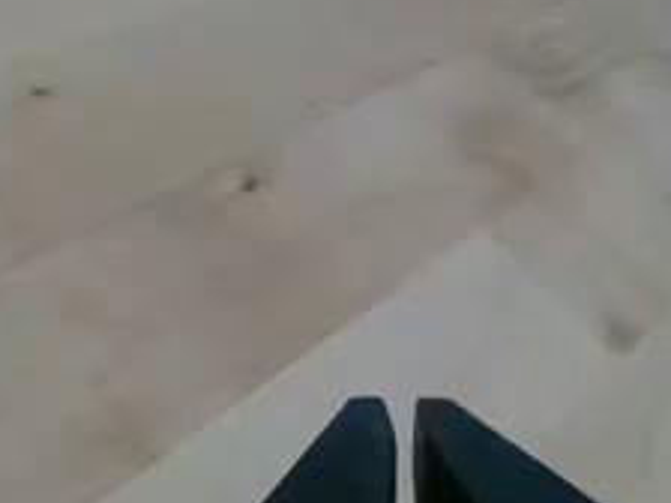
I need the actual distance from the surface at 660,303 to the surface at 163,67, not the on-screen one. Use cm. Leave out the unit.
14.2
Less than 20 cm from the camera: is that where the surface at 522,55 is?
No.
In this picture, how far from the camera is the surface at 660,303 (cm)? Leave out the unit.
25.8
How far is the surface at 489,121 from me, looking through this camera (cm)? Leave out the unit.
27.8
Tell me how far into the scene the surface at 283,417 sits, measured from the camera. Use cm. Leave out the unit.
18.9
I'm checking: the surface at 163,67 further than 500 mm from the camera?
No.
